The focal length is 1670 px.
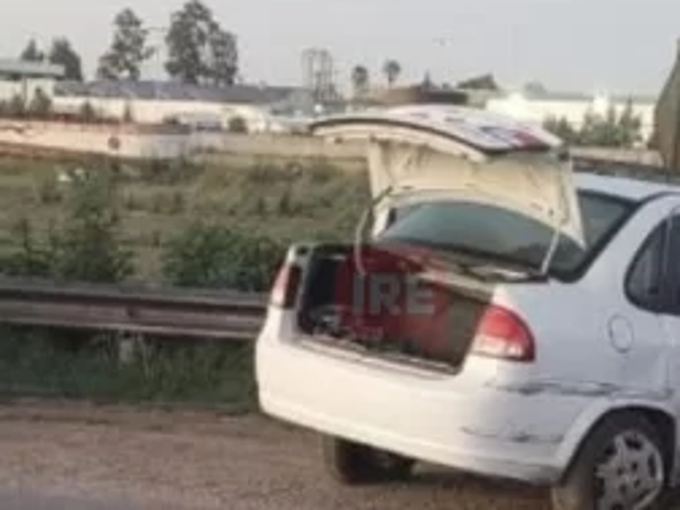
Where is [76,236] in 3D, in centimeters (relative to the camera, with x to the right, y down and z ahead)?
(-196, -14, 1249)

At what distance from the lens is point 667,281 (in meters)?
7.09

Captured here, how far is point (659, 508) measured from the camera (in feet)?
24.7

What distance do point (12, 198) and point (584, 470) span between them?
93.5ft

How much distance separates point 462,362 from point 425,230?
3.13 ft

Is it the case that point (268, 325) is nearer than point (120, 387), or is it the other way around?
point (268, 325)

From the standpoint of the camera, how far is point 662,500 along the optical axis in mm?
7513

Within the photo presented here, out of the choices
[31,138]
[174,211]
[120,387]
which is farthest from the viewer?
[31,138]

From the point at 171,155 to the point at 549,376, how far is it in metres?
51.8

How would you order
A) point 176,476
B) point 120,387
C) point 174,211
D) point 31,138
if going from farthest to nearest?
point 31,138 → point 174,211 → point 120,387 → point 176,476

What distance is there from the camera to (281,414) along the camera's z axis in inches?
288

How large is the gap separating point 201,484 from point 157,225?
19.9 meters

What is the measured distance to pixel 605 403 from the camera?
6.76 m

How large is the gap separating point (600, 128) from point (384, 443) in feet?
191

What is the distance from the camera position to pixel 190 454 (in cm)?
835

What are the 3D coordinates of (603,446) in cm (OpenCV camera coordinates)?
(108, 78, 678)

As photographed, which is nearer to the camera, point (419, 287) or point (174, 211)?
point (419, 287)

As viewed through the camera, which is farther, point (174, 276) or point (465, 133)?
point (174, 276)

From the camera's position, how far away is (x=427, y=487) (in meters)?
7.79

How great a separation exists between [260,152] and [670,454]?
61.2 m

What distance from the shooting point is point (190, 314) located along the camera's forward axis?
1023 cm

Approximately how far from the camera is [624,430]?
6.85 metres

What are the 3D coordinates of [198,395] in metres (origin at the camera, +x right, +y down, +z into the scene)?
(-0.84, 0.83, 9.92)
